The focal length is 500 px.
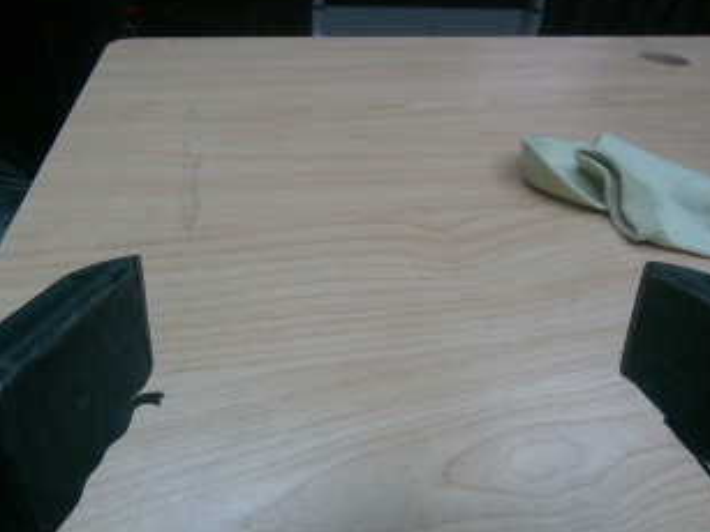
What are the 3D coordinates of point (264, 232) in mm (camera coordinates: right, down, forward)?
(-43, -16, 235)

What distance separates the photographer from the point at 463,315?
19.9cm

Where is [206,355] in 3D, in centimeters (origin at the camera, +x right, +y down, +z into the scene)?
(-5.2, 3.1, 17.5)

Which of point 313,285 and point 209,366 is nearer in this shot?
point 209,366

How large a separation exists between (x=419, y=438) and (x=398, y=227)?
0.378 feet

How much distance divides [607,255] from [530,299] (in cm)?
5.7

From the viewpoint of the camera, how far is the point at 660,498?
14.5 centimetres

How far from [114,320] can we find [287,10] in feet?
5.497

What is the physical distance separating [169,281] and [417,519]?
0.430ft

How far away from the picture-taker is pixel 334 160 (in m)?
0.298

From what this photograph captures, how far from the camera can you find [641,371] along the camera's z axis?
0.293 feet

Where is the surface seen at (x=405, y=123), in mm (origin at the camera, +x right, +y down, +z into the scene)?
(35, -99, 349)

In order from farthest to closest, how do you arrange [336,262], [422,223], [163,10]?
[163,10] > [422,223] > [336,262]

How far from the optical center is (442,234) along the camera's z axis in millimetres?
243

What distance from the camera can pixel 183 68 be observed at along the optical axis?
0.421 metres

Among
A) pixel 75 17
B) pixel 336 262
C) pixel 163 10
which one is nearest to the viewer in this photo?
pixel 336 262

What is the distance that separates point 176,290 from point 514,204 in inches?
6.95

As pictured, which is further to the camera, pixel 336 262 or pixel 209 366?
pixel 336 262

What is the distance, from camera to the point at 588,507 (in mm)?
141

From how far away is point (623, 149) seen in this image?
0.306 metres

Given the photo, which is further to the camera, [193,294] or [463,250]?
[463,250]

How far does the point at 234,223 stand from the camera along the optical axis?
0.789 ft

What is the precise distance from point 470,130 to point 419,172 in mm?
78
